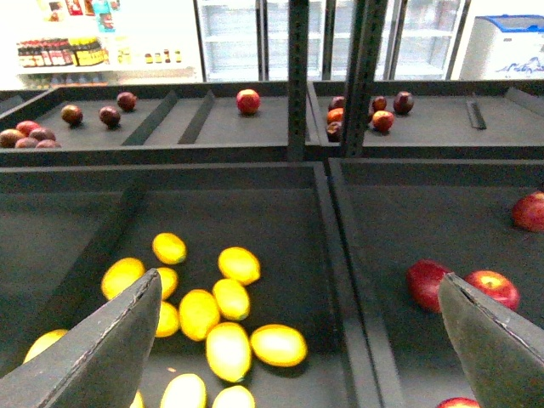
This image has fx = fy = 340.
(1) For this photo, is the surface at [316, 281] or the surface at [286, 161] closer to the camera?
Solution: the surface at [316, 281]
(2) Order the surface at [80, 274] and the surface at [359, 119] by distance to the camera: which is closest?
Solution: the surface at [80, 274]
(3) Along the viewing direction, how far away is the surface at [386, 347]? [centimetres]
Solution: 44.9 cm
